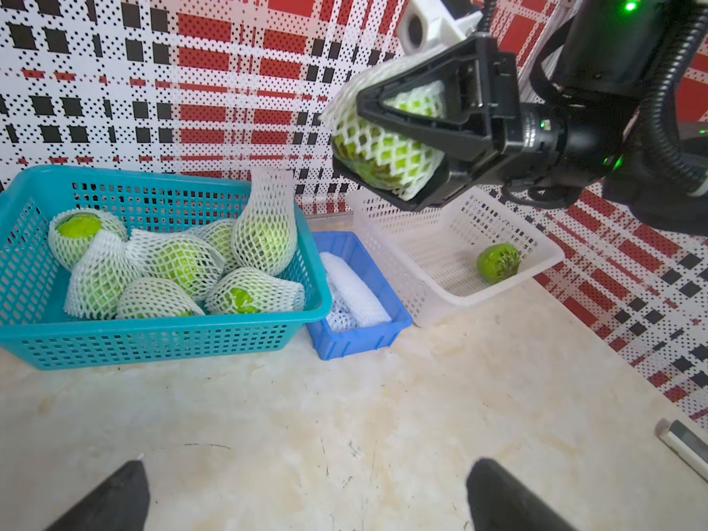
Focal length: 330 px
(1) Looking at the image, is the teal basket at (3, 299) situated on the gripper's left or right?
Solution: Left.
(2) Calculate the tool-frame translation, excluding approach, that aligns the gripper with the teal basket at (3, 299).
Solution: Left by 30.4 cm and down by 6.8 cm.
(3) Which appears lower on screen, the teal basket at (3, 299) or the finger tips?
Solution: The finger tips.
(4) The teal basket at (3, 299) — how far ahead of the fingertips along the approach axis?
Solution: 22.9 cm.
